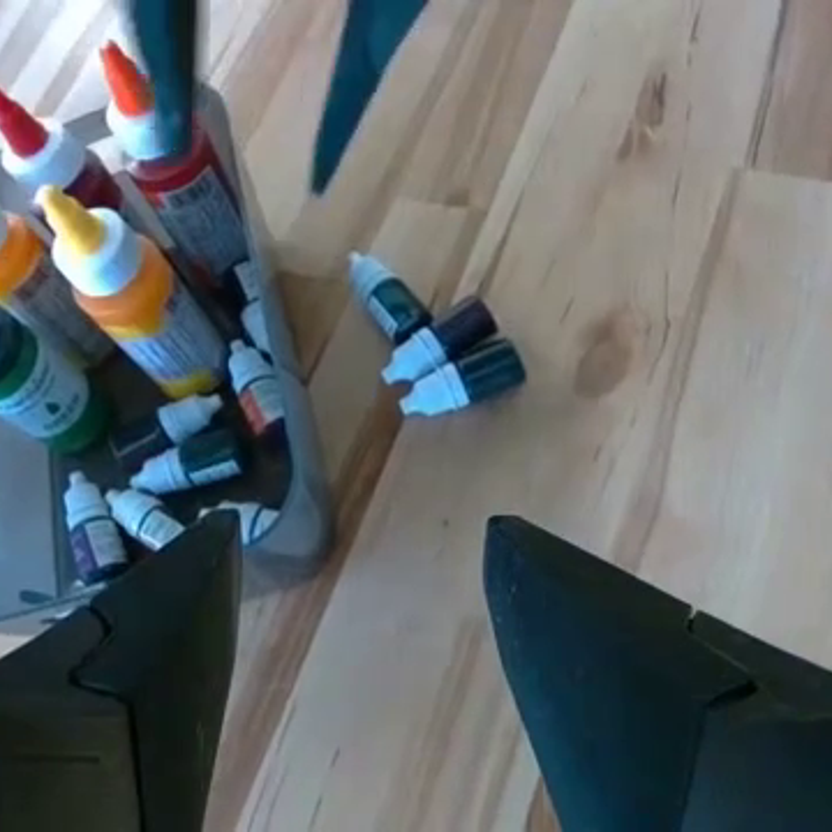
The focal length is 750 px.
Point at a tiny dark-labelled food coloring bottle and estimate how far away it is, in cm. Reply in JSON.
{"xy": [465, 327], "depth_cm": 29.3}
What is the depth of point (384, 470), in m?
0.296
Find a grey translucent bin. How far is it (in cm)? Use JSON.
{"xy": [8, 486], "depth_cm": 33.6}
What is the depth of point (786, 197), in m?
0.294
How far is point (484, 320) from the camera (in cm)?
29.3
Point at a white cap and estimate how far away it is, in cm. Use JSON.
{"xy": [49, 169], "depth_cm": 26.6}
